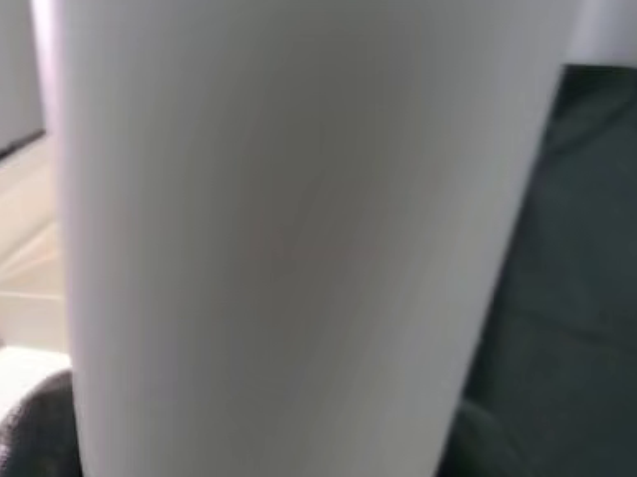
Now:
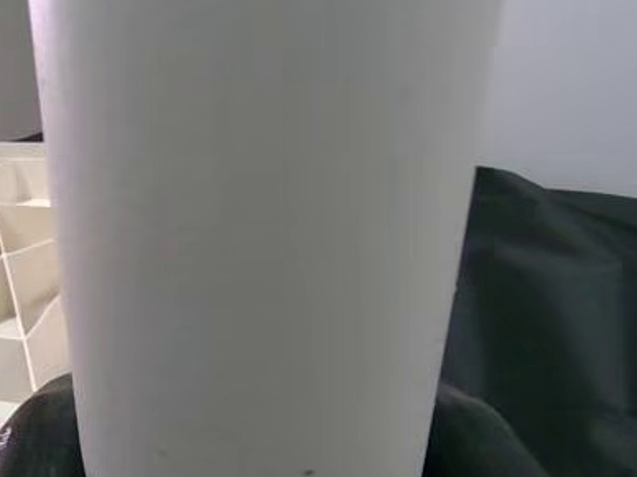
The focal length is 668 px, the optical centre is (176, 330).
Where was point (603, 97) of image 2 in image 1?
out of view
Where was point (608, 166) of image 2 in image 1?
out of view
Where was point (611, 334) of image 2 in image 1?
out of view
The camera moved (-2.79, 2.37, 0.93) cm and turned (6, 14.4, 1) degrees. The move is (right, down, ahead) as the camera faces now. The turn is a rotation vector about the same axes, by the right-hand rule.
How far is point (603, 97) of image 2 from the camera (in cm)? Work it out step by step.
Same point in image 1: out of view, so can't triangulate
Depth by eye ≈ 48.6 cm
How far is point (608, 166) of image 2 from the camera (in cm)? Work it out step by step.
Same point in image 1: out of view, so can't triangulate
Depth by eye ≈ 50.0 cm
